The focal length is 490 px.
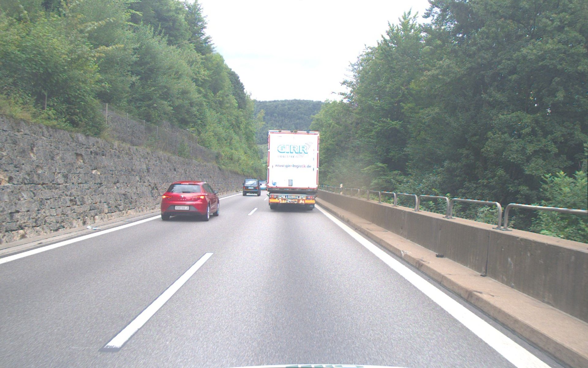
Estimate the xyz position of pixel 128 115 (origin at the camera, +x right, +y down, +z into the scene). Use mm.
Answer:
(-9058, -3308, 26230)

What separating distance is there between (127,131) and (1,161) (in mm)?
14294

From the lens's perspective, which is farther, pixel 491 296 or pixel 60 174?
pixel 60 174

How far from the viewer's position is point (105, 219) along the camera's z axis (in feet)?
54.7

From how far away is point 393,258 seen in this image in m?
10.2

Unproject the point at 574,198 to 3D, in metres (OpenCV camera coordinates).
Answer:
(8.32, 0.50, 14.89)

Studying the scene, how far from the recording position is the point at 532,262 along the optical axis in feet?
21.1

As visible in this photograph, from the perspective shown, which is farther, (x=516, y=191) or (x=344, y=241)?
(x=516, y=191)

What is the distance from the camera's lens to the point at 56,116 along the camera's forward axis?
1531 centimetres

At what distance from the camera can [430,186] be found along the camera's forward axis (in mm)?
28088

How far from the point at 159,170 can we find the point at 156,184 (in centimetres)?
135

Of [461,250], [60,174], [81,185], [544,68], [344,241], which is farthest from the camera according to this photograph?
[544,68]

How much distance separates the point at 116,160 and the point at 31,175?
22.4 ft

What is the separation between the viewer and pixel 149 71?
28.9 meters

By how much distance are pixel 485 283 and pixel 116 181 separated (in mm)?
15300

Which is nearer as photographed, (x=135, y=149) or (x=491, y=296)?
(x=491, y=296)

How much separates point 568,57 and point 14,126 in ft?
57.2

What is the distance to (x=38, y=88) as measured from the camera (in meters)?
14.6

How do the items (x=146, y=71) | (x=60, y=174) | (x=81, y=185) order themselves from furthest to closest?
(x=146, y=71) > (x=81, y=185) > (x=60, y=174)

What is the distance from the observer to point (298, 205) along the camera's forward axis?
26.0m

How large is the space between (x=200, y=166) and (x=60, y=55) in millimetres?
24035

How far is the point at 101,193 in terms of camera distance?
667 inches

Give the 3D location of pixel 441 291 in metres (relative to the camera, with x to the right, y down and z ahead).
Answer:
(2.06, 1.52, 7.15)
